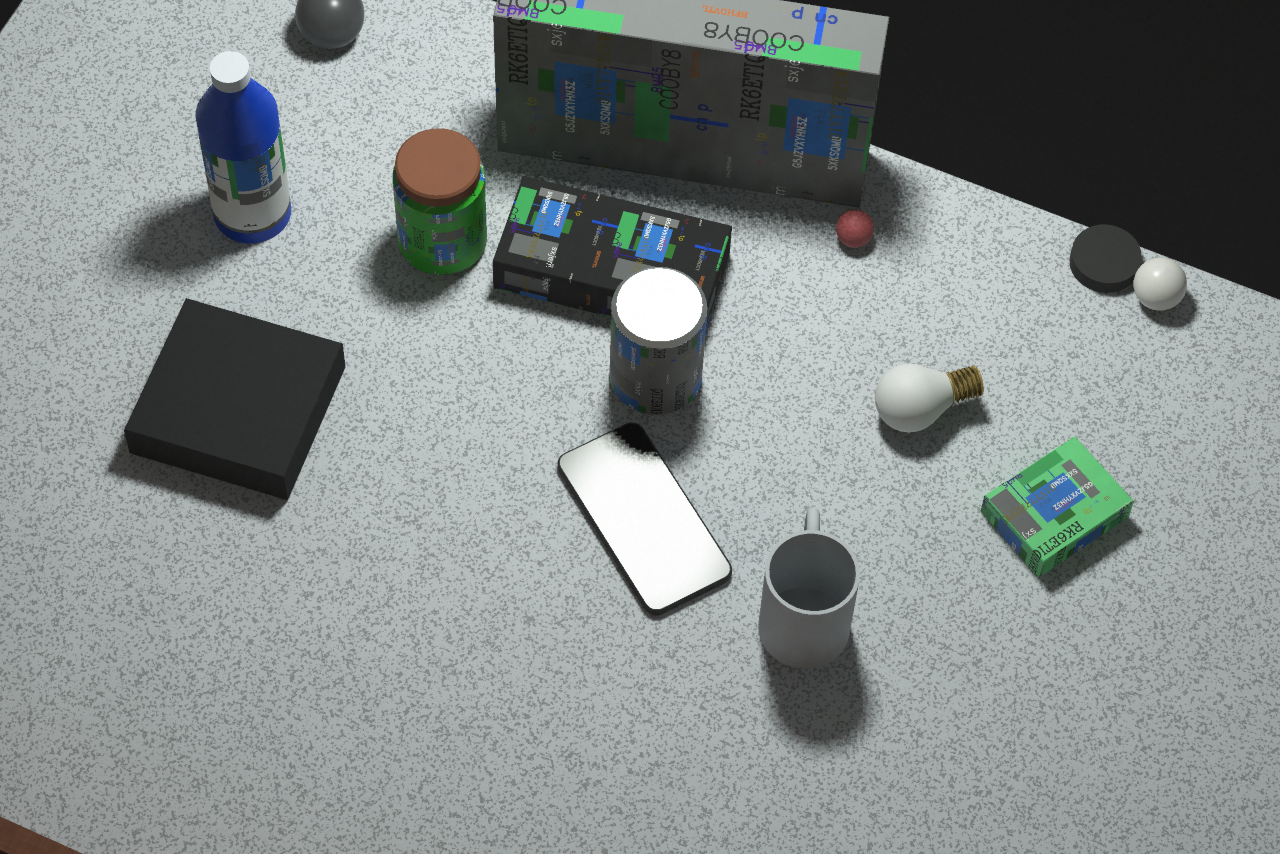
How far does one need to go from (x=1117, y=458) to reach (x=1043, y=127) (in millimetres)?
1239

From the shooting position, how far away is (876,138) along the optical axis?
11.720 feet

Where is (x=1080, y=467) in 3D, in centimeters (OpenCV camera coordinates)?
(34.3, 3.2, 237.3)

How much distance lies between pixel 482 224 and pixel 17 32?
1.514ft

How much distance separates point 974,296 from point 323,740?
0.647m

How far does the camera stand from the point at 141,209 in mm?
2506

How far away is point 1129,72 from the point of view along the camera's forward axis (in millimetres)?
3628

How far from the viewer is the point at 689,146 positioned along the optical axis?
248.8 centimetres

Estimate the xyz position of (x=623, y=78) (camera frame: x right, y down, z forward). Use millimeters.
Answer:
(-13, -277, 2423)

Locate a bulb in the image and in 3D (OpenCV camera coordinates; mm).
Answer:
(923, 394), at (221, -25, 2376)

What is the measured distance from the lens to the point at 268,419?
236.7 centimetres

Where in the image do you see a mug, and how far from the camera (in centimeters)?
[808,596], 233.8 centimeters

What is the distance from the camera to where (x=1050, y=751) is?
228.3 centimetres

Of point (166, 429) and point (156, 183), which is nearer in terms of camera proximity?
point (166, 429)

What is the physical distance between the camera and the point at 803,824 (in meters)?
2.249

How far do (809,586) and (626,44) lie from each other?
0.447 meters

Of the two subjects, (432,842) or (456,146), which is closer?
(432,842)

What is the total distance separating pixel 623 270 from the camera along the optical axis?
243.7cm
